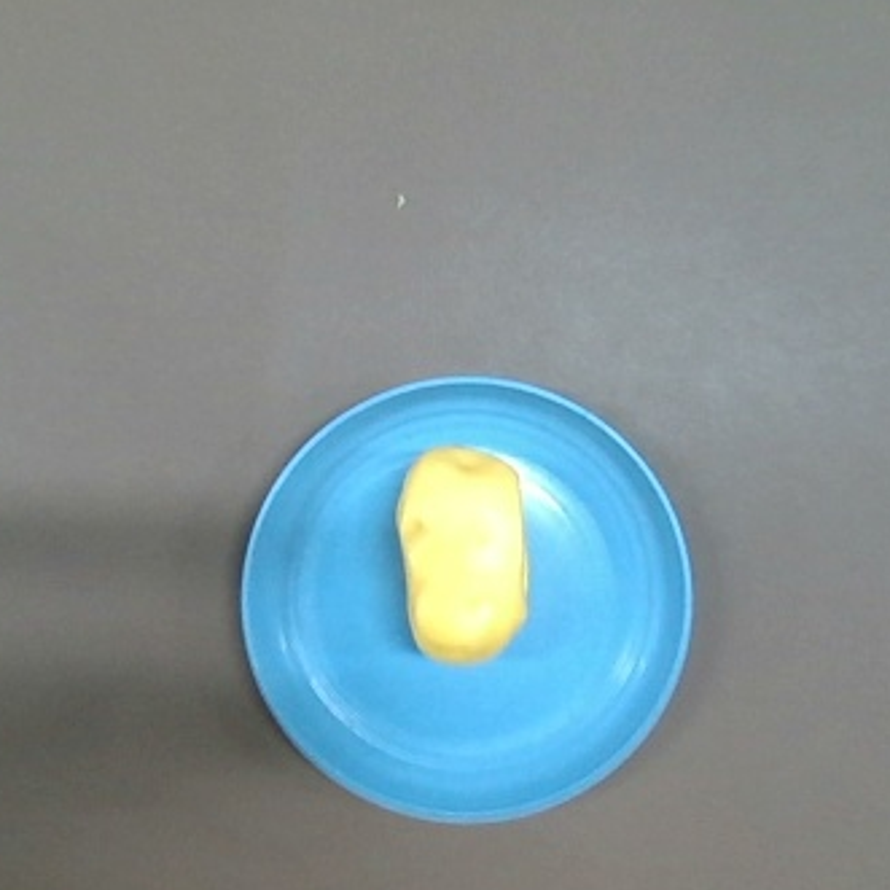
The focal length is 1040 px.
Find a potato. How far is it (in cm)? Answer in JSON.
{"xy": [463, 555], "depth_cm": 42.3}
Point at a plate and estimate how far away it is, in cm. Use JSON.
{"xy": [595, 633], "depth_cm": 46.7}
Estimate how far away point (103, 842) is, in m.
0.49
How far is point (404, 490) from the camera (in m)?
0.44
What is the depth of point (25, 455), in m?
0.47
